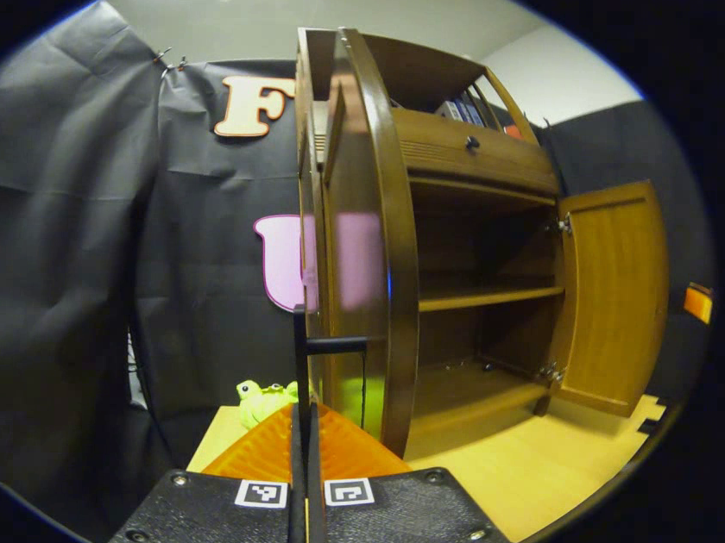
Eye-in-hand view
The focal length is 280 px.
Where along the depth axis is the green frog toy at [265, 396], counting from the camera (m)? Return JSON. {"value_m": 0.403}
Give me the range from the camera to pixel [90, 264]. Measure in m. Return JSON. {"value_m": 0.285}
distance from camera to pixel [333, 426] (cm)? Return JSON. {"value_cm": 10.5}
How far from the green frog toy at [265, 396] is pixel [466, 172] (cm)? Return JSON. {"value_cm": 53.8}
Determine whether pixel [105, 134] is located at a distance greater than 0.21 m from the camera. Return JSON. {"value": true}
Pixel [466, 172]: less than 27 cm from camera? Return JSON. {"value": false}
